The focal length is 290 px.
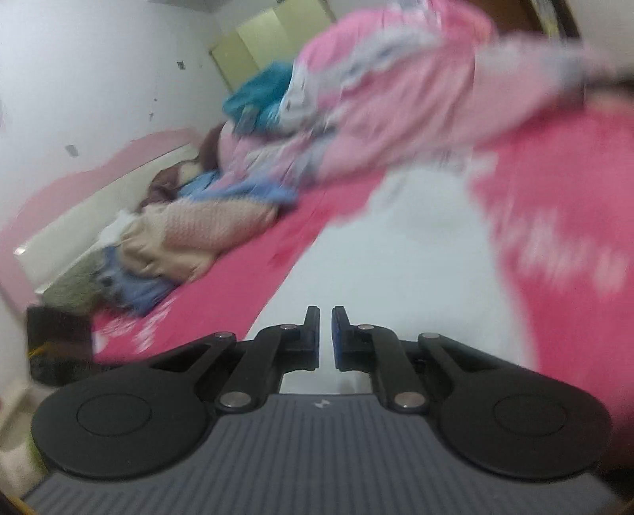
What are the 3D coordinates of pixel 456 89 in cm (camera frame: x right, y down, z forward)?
(28.4, -32.9, 52.0)

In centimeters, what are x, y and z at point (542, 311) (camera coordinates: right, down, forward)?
(15.8, 4.8, 16.6)

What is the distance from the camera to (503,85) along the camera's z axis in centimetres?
46.4

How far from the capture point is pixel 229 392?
59mm

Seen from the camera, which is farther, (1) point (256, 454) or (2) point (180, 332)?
(2) point (180, 332)

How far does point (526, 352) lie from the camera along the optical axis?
0.148 m

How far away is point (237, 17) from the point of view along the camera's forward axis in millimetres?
2229

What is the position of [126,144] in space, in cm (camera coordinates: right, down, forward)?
(-105.8, -54.4, 127.9)

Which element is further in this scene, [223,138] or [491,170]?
[223,138]

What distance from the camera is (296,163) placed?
0.834 meters

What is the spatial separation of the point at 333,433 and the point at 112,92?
1971 millimetres

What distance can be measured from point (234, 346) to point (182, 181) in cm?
138.2

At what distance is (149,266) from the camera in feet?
1.992

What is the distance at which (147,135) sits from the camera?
4.610 ft

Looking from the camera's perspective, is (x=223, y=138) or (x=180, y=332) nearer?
(x=180, y=332)

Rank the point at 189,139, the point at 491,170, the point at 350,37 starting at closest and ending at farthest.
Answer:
the point at 491,170 < the point at 350,37 < the point at 189,139

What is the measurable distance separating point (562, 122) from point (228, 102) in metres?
1.179

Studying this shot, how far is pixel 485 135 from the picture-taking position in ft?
1.604

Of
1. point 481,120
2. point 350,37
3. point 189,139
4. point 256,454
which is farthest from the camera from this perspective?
point 189,139

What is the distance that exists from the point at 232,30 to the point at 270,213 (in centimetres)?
228.3

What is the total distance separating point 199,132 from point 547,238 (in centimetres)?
197.3

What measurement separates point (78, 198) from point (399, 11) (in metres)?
1.475

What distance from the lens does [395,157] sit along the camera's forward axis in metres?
0.609
